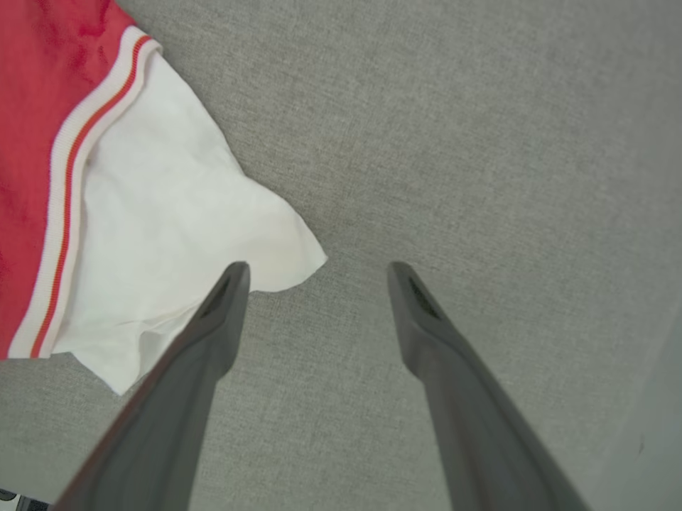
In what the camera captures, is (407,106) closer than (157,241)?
No

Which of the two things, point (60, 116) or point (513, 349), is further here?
point (513, 349)

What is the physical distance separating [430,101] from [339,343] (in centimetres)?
13.8

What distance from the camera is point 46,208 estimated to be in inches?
5.81

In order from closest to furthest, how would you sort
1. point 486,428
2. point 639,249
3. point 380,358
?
1. point 486,428
2. point 380,358
3. point 639,249

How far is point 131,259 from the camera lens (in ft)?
0.526

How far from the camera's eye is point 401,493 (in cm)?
21.1

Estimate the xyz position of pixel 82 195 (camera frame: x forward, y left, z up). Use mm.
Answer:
(153, 123, 29)

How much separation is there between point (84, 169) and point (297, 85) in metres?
0.110

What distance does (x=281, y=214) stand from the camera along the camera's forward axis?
0.167m

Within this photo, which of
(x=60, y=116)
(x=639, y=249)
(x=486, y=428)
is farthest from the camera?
(x=639, y=249)

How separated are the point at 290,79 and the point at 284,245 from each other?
8.2cm

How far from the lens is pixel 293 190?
6.88 inches

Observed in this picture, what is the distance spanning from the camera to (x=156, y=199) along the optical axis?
0.158 metres

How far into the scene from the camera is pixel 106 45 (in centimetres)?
14.4

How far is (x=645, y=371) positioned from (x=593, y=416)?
47 millimetres

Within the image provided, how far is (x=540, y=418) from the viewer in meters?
0.221

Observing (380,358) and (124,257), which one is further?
(380,358)

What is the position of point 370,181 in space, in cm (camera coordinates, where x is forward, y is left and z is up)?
(18.3, -1.5, 3.9)

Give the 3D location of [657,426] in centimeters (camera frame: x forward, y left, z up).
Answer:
(24.4, -21.8, -11.8)

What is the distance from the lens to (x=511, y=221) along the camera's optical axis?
20.1cm

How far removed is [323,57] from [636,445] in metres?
0.319

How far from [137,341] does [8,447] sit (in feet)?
0.343
